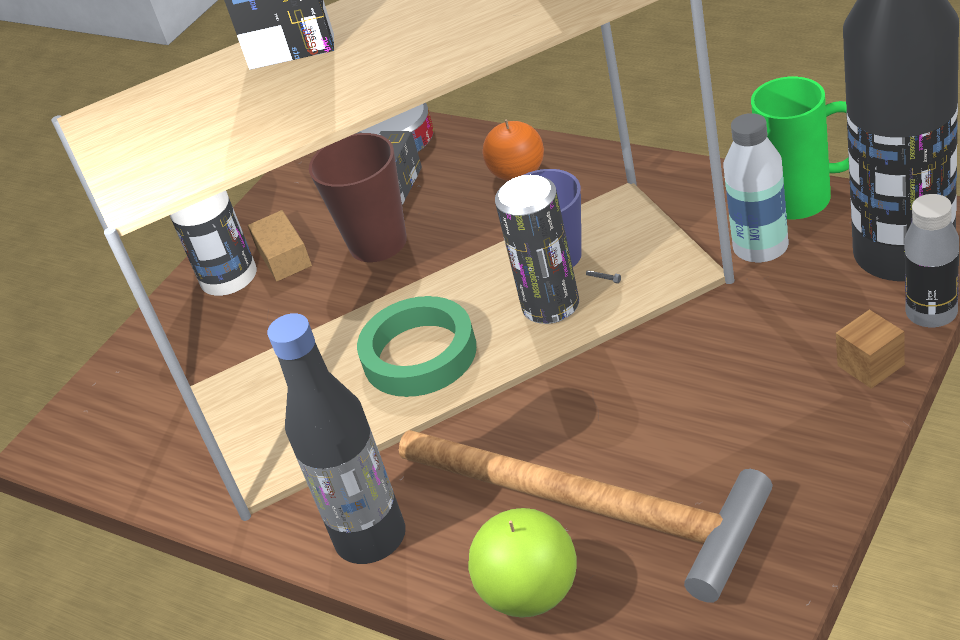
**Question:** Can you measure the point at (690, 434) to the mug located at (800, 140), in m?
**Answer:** 0.30

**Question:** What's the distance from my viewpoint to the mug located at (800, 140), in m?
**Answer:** 1.31

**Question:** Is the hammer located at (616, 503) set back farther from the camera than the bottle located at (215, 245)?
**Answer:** no

